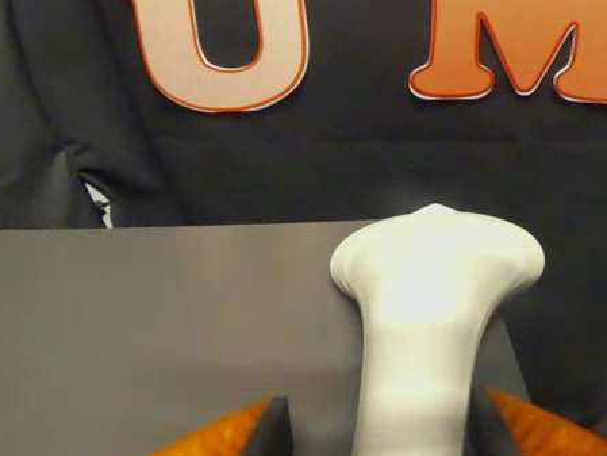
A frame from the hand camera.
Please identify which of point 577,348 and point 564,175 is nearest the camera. Point 564,175.
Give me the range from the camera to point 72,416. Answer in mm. 180 mm.
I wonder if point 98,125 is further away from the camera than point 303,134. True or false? True.
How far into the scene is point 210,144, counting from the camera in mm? 764 mm.
